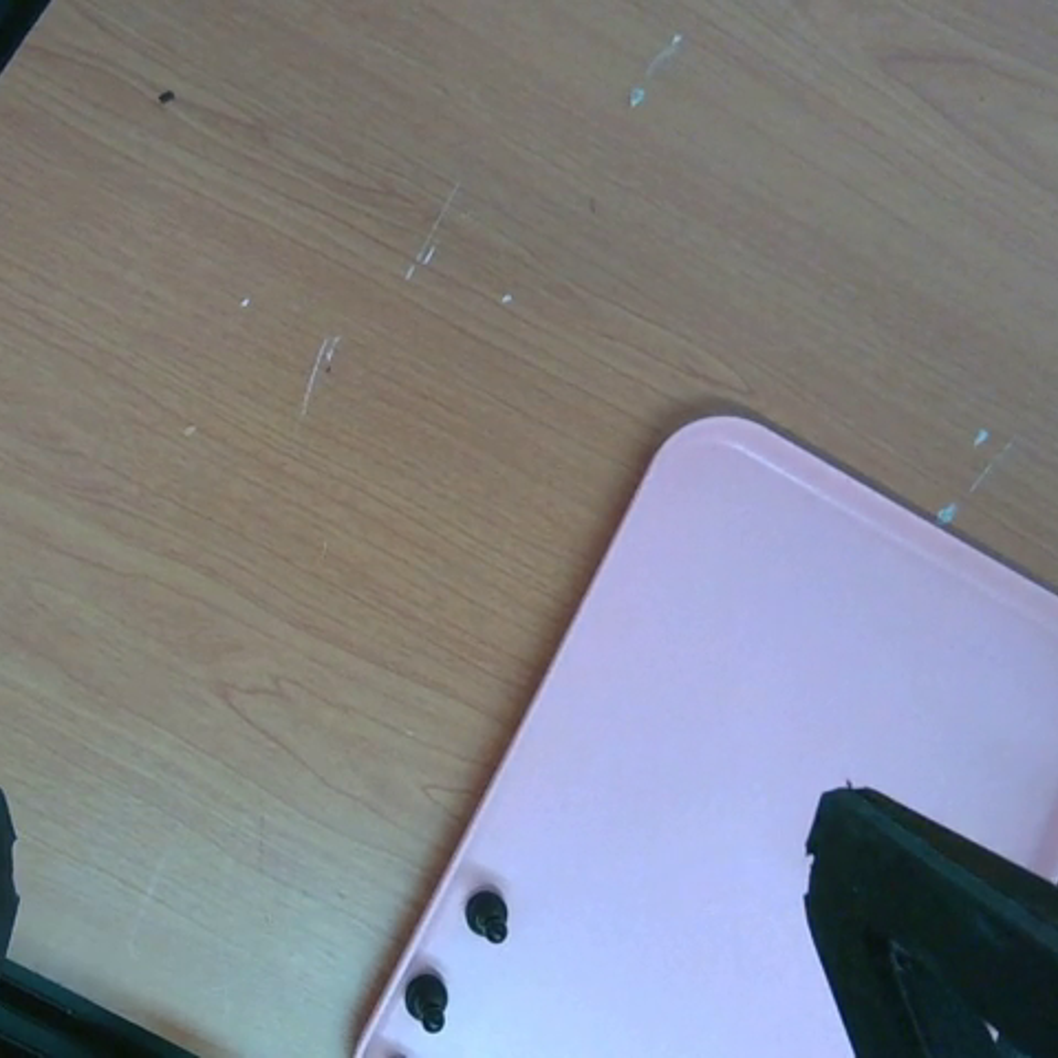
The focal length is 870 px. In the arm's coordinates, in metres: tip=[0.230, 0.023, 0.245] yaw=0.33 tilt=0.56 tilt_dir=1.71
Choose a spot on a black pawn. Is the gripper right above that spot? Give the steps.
Black pawn: pixel (426, 997)
Spot straight below the gripper: (340, 696)
Error right in the picture ≈ 0.031 m
Error up in the picture ≈ -0.108 m
Picture right, in the arm's axes = (cos(yaw), sin(yaw)) = (cos(0.33), sin(0.33)) = (0.946, 0.324)
Picture up, in the arm's axes = (-sin(yaw), cos(yaw)) = (-0.324, 0.946)
Move = error right × picture right + error up × picture up = 0.031 × (0.946, 0.324) + (-0.108) × (-0.324, 0.946) = (0.064, -0.092) m
Target = tip + move = (0.230, 0.023) + (0.064, -0.092) = (0.294, -0.069) m
Length of the move = √(0.064² + (-0.092)²) = 0.112 m
Lined up (within 0.02 m)? 0.112 ≥ 0.02, so no
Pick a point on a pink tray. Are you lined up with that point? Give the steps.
Pink tray: pixel (783, 638)
Spot straight below the gripper: (340, 696)
Error right in the picture ≈ 0.176 m
Error up in the picture ≈ 0.021 m
Picture right, in the arm's axes = (cos(yaw), sin(yaw)) = (cos(0.33), sin(0.33)) = (0.946, 0.324)
Picture up, in the arm's axes = (-sin(yaw), cos(yaw)) = (-0.324, 0.946)
Move = error right × picture right + error up × picture up = 0.176 × (0.946, 0.324) + 0.021 × (-0.324, 0.946) = (0.160, 0.077) m
Target = tip + move = (0.230, 0.023) + (0.160, 0.077) = (0.390, 0.100) m
Length of the move = √(0.160² + 0.077²) = 0.178 m
Lined up (within 0.02 m)? 0.178 ≥ 0.02, so no
